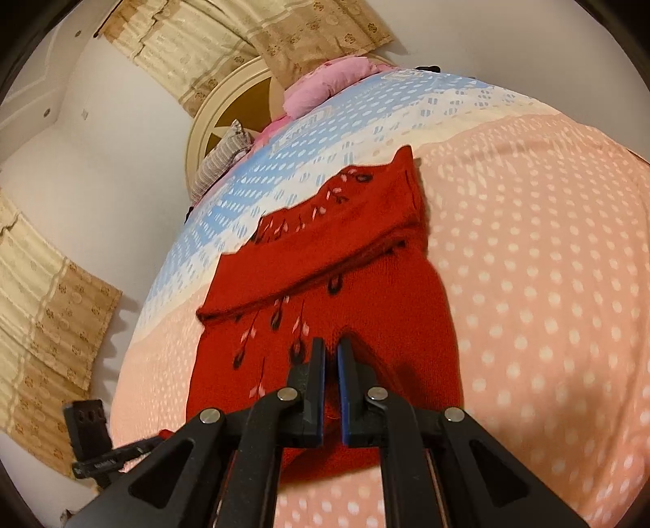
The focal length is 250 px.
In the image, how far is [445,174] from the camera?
252mm

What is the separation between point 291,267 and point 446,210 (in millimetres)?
186

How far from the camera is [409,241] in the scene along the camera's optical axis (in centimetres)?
21.6

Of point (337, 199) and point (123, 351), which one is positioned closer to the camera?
point (337, 199)

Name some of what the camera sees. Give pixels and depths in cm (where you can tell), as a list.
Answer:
- sweater (365, 293): 22.5 cm
- round headboard (228, 109): 135.3 cm
- striped pillow (221, 156): 140.0 cm
- band (325, 243)

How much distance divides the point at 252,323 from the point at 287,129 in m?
1.080

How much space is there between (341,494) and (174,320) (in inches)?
22.05

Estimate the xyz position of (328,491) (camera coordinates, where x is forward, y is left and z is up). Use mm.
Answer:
(141, -2, -161)

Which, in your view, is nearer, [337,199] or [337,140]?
[337,199]

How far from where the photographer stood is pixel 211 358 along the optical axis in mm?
321

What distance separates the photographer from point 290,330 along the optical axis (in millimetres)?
257

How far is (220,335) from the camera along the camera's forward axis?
1.111ft

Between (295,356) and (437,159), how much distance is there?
0.290 m

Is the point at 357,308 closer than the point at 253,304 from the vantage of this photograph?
Yes

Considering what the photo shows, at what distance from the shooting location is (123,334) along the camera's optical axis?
1379mm

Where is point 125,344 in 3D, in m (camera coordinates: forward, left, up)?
(1.369, 1.482, -0.476)

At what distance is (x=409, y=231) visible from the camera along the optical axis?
0.710 feet

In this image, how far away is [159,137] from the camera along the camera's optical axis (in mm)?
1411
